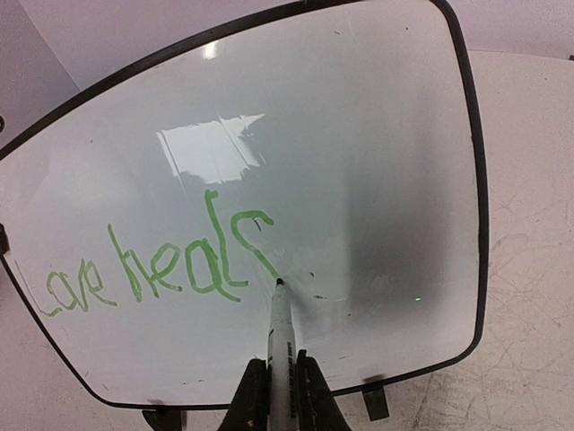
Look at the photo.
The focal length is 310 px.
[request] How much distance separates the camera from pixel 486,388? I need it in mm. Reply in plain English.
[reply] Pixel 486,388 sits about 162 mm away.
[request] How far does the camera sit from pixel 549,230? I need it in mm. Reply in plain English.
[reply] Approximately 207 mm.
[request] pixel 301,303 vs pixel 303,420, which is further away
Reply in plain English.
[reply] Pixel 301,303, I'd say.
